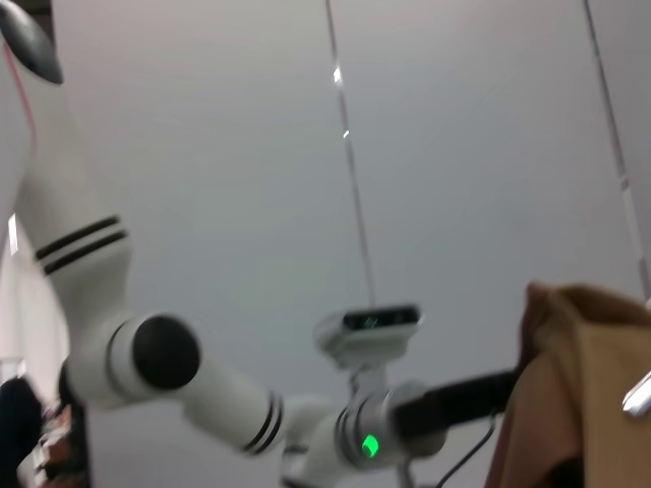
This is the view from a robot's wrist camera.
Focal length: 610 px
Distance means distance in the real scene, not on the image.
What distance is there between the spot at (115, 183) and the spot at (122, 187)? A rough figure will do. About 1 centimetre.
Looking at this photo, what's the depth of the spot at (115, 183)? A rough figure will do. About 80 centimetres.
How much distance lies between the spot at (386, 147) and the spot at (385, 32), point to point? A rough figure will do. About 17 centimetres.
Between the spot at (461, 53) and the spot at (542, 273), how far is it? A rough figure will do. About 34 centimetres.
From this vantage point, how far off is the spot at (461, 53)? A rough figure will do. About 90 centimetres.
